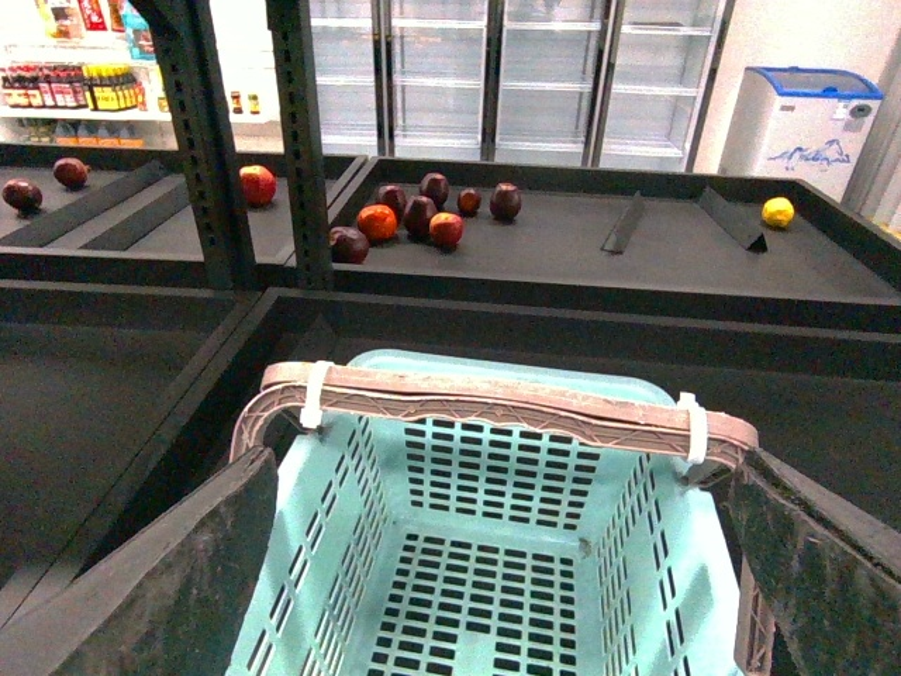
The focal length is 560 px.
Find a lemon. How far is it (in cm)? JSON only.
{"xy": [777, 211], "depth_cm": 137.6}
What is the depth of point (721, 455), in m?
0.283
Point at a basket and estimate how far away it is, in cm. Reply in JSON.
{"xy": [439, 545], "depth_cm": 56.5}
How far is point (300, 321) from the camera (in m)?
0.893
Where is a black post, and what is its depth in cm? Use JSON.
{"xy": [283, 24], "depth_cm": 69.5}
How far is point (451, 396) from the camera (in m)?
0.293
